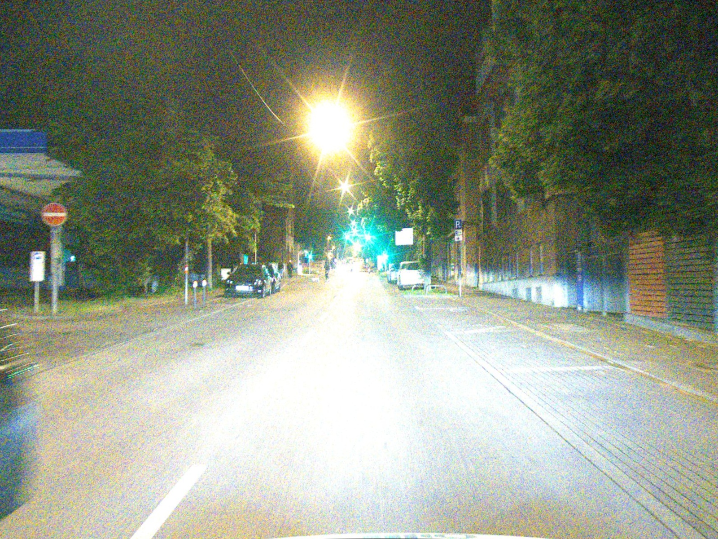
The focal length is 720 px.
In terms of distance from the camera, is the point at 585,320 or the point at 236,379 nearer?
the point at 236,379

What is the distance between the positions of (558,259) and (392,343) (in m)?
10.5

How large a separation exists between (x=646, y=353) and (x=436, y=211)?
66.6ft

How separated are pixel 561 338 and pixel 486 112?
2285cm

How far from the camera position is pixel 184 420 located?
278 inches

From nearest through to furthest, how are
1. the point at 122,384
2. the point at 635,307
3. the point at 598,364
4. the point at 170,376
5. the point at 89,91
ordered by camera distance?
the point at 122,384
the point at 170,376
the point at 598,364
the point at 635,307
the point at 89,91

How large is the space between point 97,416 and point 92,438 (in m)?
0.99

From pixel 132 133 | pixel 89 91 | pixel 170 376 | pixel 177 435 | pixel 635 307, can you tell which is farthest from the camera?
pixel 89 91

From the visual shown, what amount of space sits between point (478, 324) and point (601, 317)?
3.22 m

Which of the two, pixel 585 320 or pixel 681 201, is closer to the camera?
pixel 681 201

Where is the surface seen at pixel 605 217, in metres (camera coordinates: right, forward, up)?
(7.14, 20.75, 1.43)

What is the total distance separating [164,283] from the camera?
104 feet

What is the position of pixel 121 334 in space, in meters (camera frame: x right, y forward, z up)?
(-4.89, 15.12, -1.28)

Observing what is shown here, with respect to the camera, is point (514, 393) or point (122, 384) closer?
point (514, 393)

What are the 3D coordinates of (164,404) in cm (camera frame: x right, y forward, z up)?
(-208, 783, -138)

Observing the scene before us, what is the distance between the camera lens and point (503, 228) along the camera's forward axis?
31075mm

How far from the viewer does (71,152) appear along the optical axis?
26.1 meters

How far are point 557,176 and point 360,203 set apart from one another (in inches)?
1875

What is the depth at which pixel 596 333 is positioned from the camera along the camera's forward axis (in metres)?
14.3

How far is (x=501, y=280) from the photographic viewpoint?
31.7 m

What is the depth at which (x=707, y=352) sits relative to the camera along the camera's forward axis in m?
11.2

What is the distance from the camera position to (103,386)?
9.10 meters

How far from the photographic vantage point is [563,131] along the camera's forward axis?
1415cm
